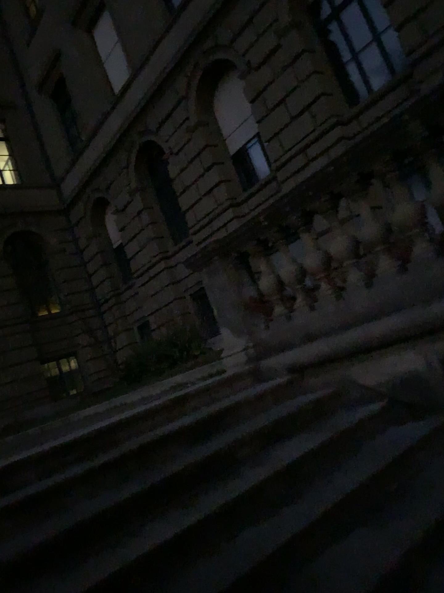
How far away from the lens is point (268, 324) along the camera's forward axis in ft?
13.0

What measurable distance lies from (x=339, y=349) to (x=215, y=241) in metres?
1.47

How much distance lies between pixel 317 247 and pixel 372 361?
2.98ft

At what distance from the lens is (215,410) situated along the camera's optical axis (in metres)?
3.11

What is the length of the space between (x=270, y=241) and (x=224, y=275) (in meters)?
0.57

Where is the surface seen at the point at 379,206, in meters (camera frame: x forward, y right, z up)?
(3.12, 1.01, 0.53)

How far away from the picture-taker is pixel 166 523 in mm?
2002

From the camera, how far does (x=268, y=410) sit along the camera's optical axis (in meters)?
3.08

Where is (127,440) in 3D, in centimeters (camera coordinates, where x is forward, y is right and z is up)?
(281, -54, -86)

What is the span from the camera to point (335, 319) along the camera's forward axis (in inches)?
136

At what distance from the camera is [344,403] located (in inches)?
122

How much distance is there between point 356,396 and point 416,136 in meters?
1.61

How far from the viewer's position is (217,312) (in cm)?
425

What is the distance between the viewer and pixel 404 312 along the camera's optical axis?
9.48 feet

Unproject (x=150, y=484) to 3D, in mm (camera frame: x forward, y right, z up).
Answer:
(2330, -335, -920)

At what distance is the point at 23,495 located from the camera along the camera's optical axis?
227cm
